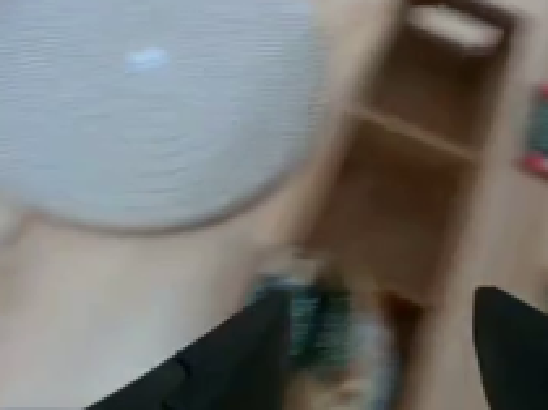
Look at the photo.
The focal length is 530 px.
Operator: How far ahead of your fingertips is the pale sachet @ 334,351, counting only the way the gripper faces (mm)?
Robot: ~64 mm
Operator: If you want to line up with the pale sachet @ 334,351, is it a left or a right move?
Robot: left
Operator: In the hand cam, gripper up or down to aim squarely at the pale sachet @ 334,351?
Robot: down
